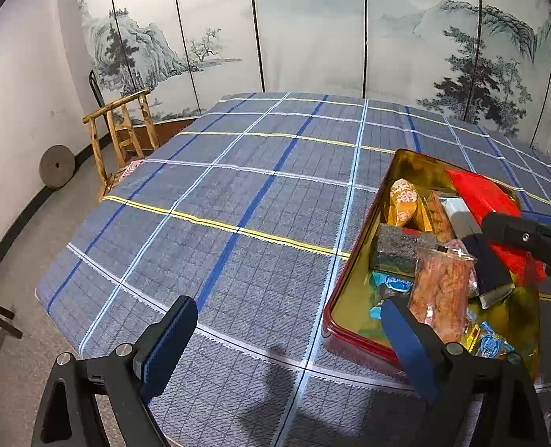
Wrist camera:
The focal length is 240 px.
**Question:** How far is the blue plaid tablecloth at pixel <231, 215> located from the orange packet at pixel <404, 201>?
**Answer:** 18.7cm.

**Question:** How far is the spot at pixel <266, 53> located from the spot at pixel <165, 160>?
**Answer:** 91.2cm.

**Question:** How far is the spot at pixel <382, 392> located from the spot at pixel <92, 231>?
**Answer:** 40.4cm.

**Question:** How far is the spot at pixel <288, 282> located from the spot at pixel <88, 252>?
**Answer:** 27.6cm.

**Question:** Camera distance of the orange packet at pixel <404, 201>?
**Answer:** 21.6cm.

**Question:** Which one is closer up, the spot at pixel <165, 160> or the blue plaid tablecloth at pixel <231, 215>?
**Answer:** The blue plaid tablecloth at pixel <231, 215>.

